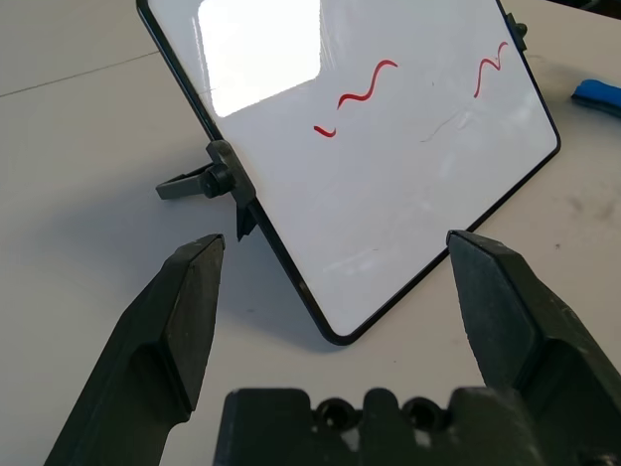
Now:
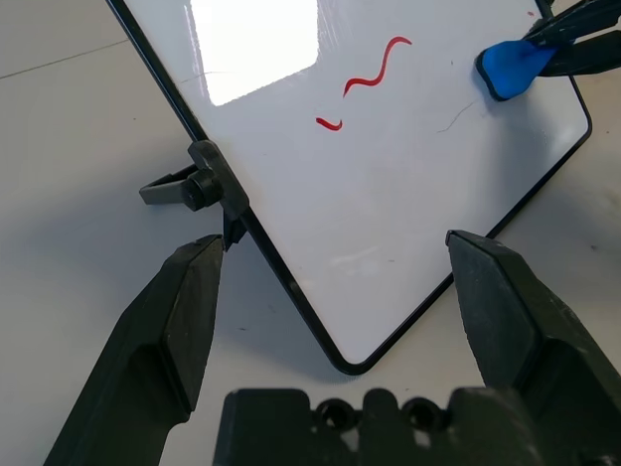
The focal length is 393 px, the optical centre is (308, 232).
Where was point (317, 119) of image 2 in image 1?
[314, 127]
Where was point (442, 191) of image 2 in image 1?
[423, 192]
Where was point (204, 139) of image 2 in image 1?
[220, 139]
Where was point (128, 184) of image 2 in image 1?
[146, 183]
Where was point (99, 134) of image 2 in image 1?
[117, 140]
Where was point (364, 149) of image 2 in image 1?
[354, 154]
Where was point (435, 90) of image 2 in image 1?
[418, 106]
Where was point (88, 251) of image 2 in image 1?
[109, 241]
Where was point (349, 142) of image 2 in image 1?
[343, 148]
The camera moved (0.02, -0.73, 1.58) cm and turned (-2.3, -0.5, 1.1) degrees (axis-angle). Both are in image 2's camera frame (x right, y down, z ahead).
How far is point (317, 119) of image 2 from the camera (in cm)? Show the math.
Match in image 1: (314, 127)
Lens distortion: small
Without the rotation = (314, 127) rotated by (2.3, 0.5, -1.1) degrees = (315, 110)
Parallax in y = 110 - 119 = -9 px, too small to triangulate
Depth ≈ 9.5 cm
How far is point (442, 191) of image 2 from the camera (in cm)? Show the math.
Match in image 1: (423, 192)
Lens distortion: small
Without the rotation = (423, 192) rotated by (2.3, 0.5, -1.1) degrees = (426, 174)
Parallax in y = 174 - 191 = -17 px
Pixels from centre = 174 - 232 = -58 px
Depth = (focal length × move down - pixels from centre × move ahead) / parallax = (393 × (-0.73) - (-58) × 1.58) / (-17) = (-286.89 - (-91.64)) / (-17) = -195.25 / (-17) = 11.5 cm
